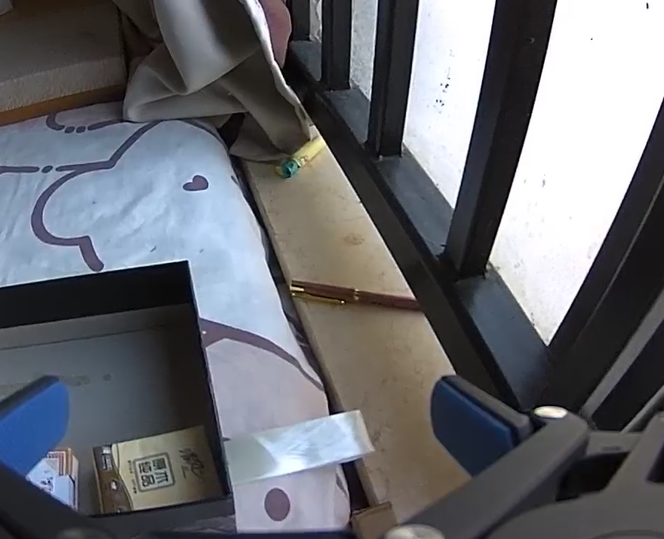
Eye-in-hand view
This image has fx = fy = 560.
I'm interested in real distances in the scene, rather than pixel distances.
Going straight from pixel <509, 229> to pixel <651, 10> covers 185 mm.
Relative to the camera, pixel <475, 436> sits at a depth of 101 mm.
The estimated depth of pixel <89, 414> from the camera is 337 mm.
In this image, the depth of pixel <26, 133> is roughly 550 mm.
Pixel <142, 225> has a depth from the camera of 465 mm.
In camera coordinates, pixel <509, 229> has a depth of 374 mm.
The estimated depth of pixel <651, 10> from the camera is 220 mm.
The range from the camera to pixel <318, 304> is 439 mm.
